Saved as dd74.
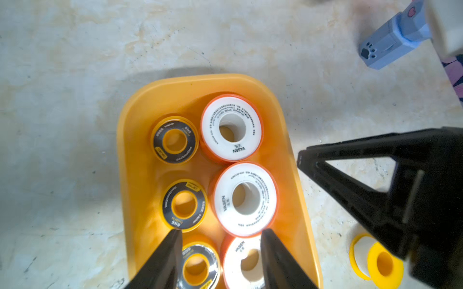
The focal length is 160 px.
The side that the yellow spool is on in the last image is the right.
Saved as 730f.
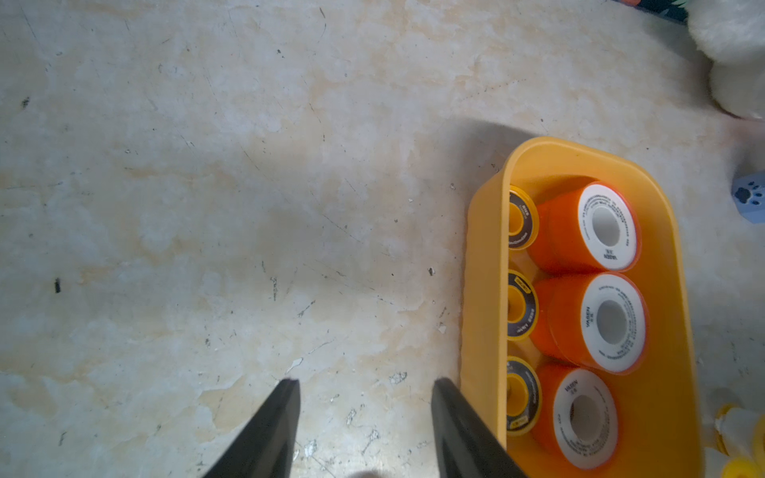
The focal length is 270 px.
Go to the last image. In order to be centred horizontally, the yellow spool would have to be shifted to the left.
